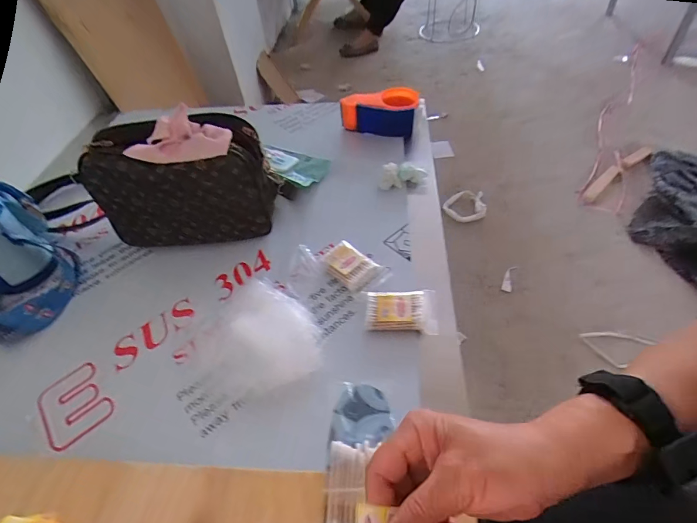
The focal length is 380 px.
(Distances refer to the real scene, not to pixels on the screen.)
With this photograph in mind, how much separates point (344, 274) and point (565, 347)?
0.708m

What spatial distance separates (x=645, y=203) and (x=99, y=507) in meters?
1.467

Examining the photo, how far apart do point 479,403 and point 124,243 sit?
0.811m

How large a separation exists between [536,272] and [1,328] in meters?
1.146

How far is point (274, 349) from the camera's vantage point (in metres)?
0.467

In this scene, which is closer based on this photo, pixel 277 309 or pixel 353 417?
pixel 353 417

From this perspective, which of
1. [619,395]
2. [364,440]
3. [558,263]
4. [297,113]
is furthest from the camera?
[558,263]

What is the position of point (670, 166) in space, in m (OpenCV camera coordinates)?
(1.076, -0.318, 1.281)

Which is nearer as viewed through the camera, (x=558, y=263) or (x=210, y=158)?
(x=210, y=158)

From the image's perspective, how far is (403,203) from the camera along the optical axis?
69.2 cm

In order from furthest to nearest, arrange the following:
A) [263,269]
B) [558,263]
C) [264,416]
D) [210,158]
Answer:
[558,263], [263,269], [210,158], [264,416]

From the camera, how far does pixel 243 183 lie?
526 mm

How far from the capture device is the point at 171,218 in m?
0.551

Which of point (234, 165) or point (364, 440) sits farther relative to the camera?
point (234, 165)

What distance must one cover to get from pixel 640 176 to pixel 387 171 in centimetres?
112.3

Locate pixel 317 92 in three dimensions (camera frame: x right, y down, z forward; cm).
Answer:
(-16.8, -90.1, 205.1)

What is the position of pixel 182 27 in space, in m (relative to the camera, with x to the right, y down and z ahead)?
(-0.552, -0.779, 1.278)

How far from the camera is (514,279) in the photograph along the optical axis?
1.072m

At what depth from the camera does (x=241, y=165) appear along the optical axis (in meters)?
0.506

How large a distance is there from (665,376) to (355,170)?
1.699 ft

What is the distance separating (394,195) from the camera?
0.685m

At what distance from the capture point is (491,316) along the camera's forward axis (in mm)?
1023

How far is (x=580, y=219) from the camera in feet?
3.923
